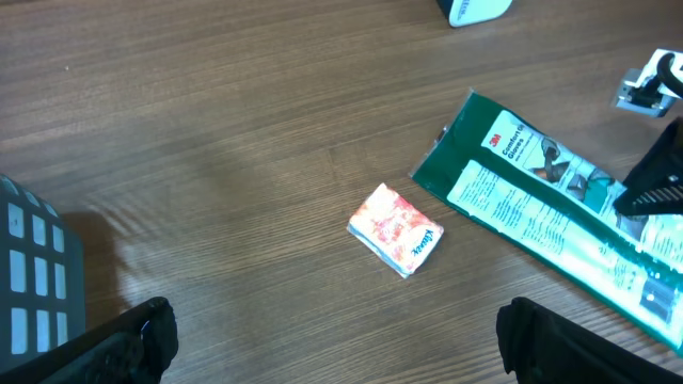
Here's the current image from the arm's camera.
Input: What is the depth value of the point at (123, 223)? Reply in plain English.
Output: Measured from the camera, the point at (123, 223) is 12.8 inches away.
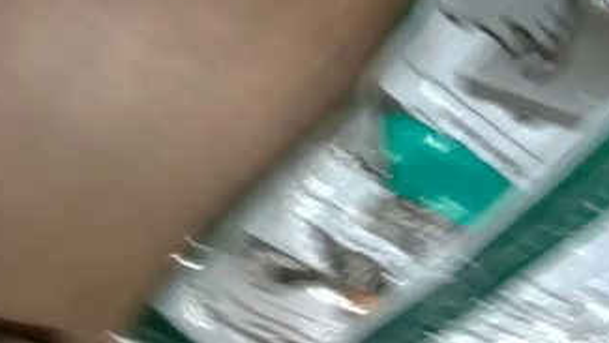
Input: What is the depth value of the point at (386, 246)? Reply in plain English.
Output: Measured from the camera, the point at (386, 246) is 8.0 inches away.
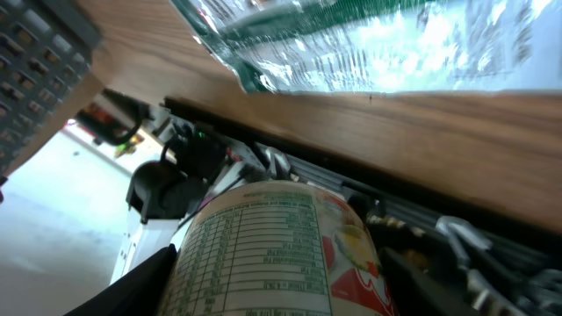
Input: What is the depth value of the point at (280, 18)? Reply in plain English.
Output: Measured from the camera, the point at (280, 18) is 6.5 inches away.
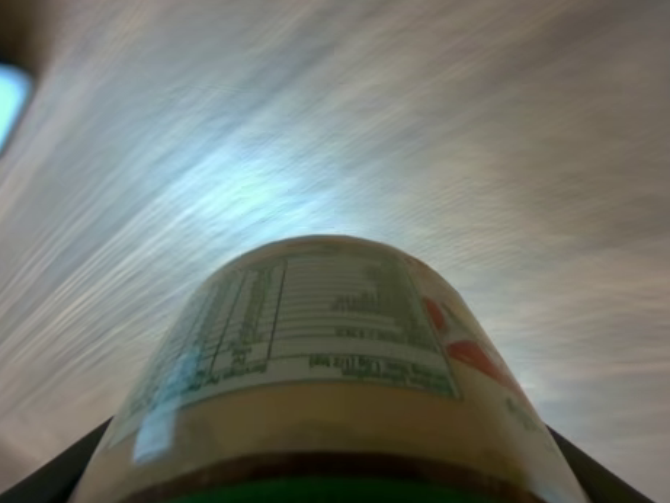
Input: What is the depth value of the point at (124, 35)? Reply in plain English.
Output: Measured from the camera, the point at (124, 35) is 7.6 inches away.
